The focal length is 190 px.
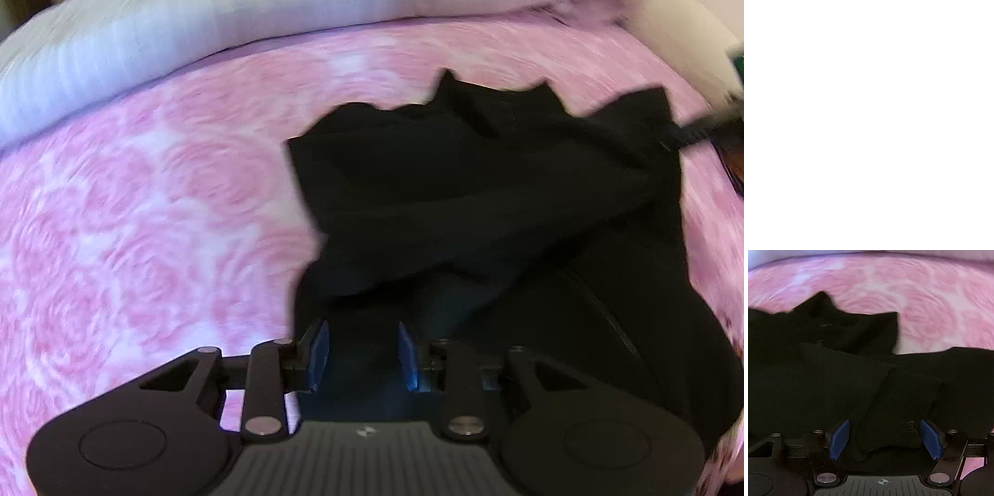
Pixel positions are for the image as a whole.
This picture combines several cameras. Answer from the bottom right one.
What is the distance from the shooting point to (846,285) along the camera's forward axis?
353mm

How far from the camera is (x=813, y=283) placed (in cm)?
36.6

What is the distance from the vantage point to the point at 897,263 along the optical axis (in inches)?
14.67

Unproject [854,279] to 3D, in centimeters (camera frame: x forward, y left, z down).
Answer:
(35.9, 3.5, -19.2)

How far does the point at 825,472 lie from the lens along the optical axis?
0.199 ft

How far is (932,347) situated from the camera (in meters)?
0.264

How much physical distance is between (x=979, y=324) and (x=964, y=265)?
7.60 inches

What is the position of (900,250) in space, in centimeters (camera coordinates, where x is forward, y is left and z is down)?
(37.9, -6.5, -29.0)

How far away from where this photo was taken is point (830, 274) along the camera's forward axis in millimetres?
376

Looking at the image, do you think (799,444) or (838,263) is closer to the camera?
(799,444)

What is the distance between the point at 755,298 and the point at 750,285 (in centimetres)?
8.5

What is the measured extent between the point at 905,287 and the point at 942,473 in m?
0.341

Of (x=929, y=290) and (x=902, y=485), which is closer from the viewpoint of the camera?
(x=902, y=485)

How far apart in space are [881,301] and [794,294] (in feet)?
0.609

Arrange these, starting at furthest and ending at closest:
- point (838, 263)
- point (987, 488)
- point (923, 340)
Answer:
1. point (838, 263)
2. point (923, 340)
3. point (987, 488)

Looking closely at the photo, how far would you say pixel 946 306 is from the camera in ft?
0.989

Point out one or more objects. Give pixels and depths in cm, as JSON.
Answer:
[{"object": "cover", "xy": [973, 309], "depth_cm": 29.6}]

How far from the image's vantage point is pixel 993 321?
27.9cm
